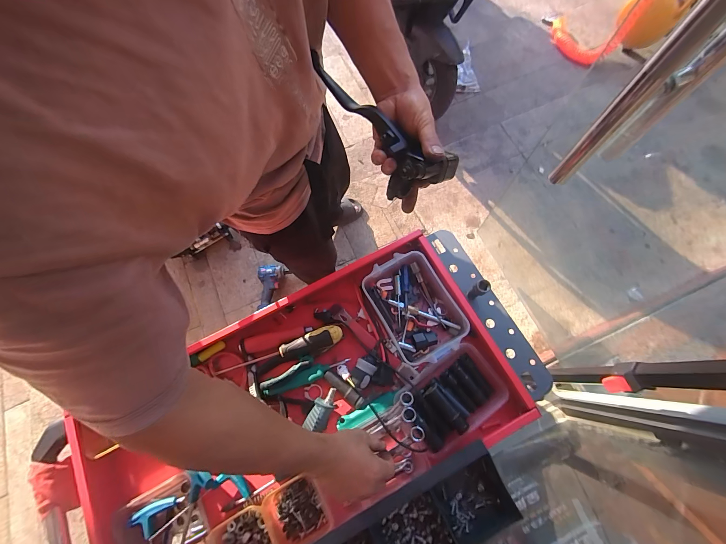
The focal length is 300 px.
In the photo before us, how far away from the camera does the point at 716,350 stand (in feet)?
3.47

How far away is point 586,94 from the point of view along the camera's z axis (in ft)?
4.55

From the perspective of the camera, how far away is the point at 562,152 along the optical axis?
131.1 centimetres

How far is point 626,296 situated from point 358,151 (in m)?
1.27

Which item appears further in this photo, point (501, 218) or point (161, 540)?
point (501, 218)

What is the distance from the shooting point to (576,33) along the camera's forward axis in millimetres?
1478

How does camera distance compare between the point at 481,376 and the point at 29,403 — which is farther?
the point at 29,403

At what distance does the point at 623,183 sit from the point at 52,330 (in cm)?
184.8

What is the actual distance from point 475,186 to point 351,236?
604 mm

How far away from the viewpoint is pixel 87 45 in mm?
138

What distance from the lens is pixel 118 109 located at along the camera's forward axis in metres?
0.16

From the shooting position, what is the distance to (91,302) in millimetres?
169

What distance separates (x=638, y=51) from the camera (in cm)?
139.4

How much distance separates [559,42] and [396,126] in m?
1.72

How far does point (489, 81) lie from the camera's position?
1480mm

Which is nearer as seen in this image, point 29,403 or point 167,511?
point 167,511

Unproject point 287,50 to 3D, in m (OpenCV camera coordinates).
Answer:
(-0.070, -0.206, 0.284)

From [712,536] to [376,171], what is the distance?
5.404ft

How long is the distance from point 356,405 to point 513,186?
1.23 m

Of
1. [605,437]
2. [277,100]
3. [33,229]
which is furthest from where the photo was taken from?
[605,437]

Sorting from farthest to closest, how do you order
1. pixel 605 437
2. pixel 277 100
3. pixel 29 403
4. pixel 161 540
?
pixel 29 403 > pixel 605 437 > pixel 161 540 > pixel 277 100

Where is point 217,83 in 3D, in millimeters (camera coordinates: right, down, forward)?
(-98, -127, 205)

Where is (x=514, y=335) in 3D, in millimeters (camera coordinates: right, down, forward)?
(269, 113, 540)
